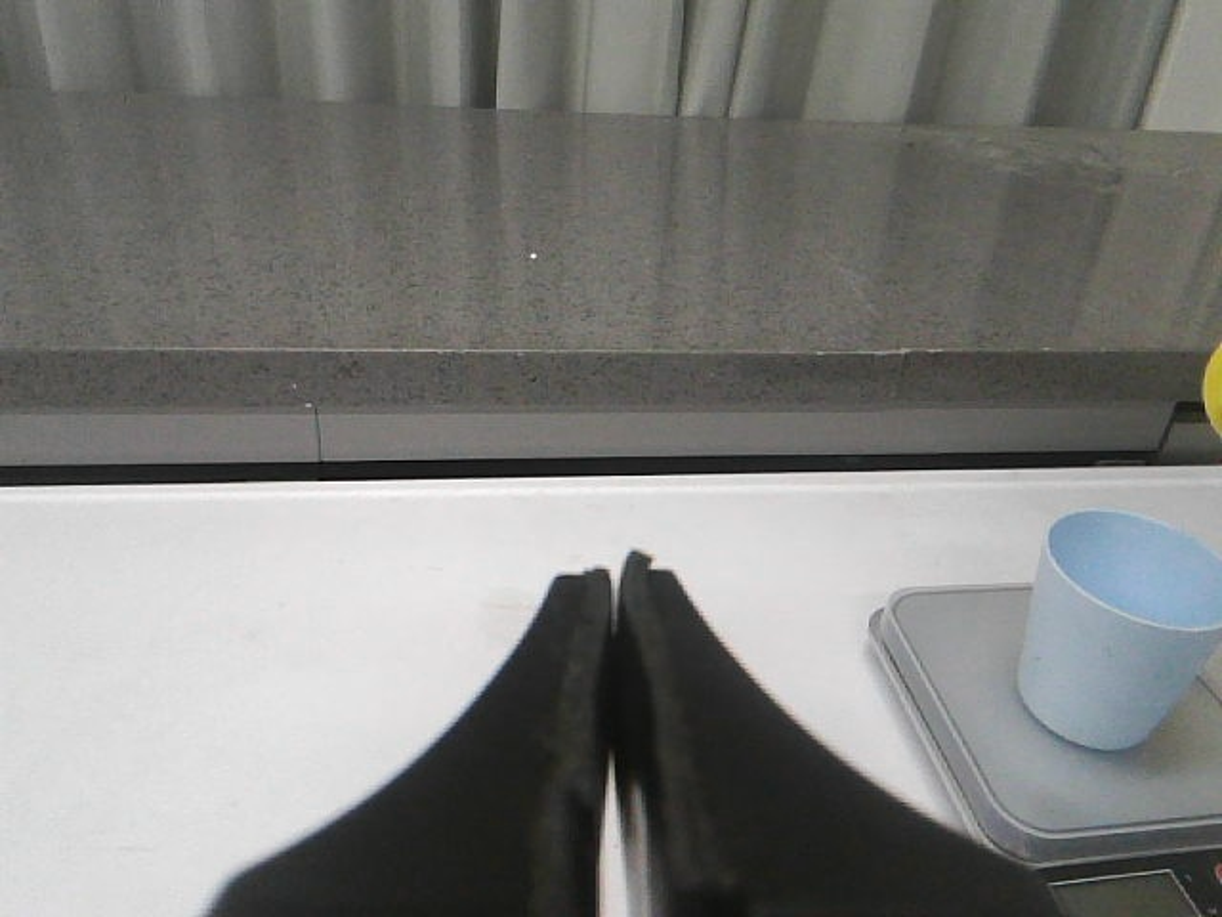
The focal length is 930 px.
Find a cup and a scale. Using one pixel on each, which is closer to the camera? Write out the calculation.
Cup: pixel (1127, 593), depth ≈ 41.4 cm
Scale: pixel (1117, 826), depth ≈ 37.5 cm
Compare the depths: 37.5 < 41.4
Closer to the camera: scale
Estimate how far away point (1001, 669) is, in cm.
44.5
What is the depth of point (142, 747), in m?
0.424
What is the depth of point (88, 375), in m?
0.551
